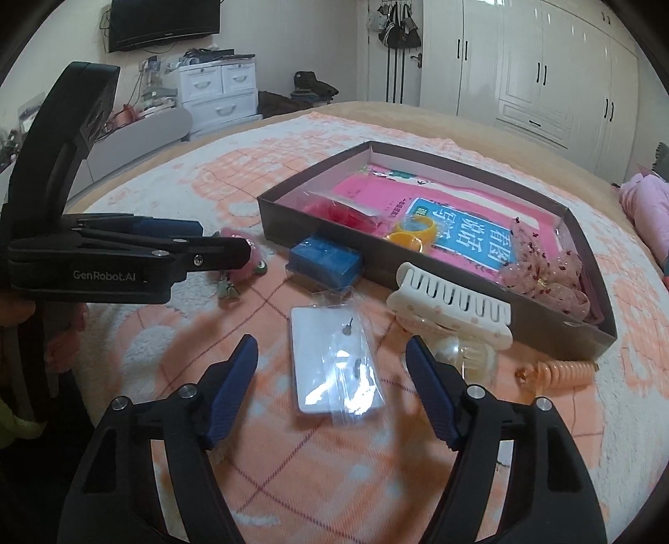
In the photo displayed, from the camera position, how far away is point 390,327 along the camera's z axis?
0.150 meters

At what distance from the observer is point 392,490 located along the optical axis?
0.258 ft

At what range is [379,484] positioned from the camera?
8.1cm

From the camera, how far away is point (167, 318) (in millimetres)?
145

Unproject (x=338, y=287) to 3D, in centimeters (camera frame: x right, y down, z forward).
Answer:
(0.4, 0.7, 15.3)

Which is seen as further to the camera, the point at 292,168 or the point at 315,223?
the point at 292,168

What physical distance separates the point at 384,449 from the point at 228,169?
39.3cm

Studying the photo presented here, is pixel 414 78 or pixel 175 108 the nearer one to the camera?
pixel 175 108

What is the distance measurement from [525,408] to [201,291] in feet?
0.635

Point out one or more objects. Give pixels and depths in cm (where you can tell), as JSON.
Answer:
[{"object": "clear bag", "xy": [335, 364]}, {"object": "peach coil hair tie", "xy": [560, 370]}, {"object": "pink scrunchie", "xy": [544, 271], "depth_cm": 14.9}, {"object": "shallow dark box", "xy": [446, 279], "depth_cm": 14.0}, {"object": "blue box", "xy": [326, 261], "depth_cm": 15.8}]

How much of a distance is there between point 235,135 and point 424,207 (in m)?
0.484

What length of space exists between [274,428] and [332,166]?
26.6 cm

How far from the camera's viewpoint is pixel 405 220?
0.221 meters

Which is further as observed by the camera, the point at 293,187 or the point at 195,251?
the point at 293,187

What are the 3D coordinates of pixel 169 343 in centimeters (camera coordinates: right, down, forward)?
(-10.0, 4.2, 13.2)

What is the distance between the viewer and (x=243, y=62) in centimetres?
110.8

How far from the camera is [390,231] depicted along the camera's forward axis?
22.4cm

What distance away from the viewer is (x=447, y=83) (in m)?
1.772
